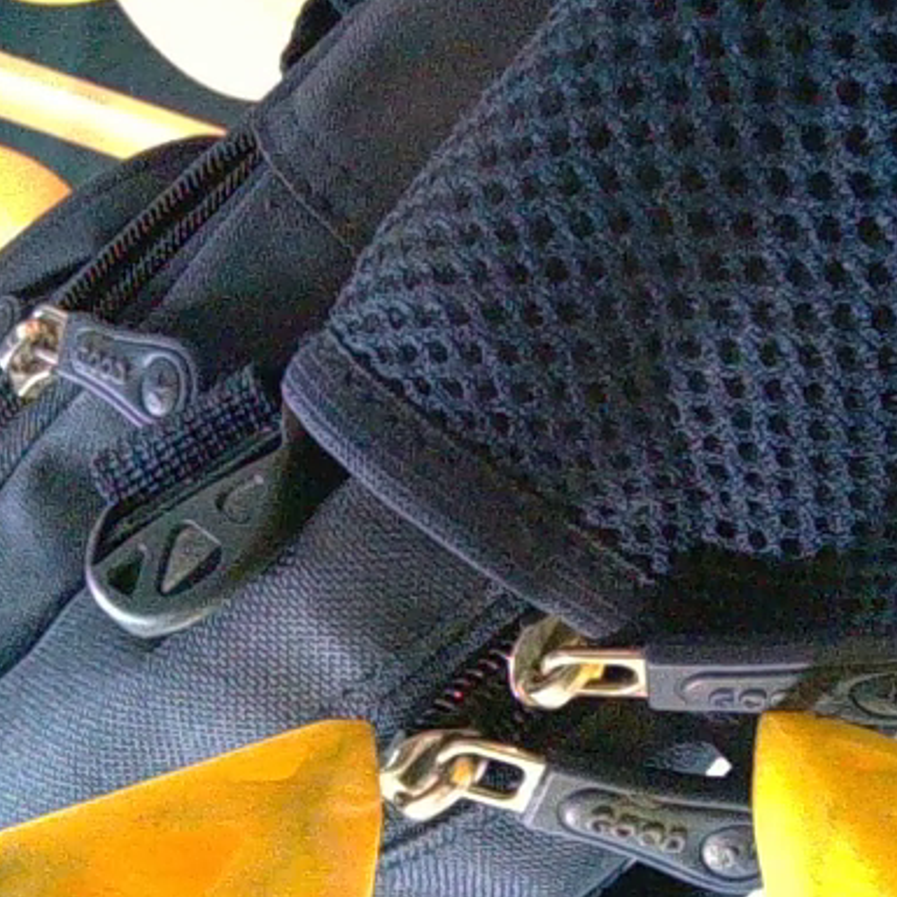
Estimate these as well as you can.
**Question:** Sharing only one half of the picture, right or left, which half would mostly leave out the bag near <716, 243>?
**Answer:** left

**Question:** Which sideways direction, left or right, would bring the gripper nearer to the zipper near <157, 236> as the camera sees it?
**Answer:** left

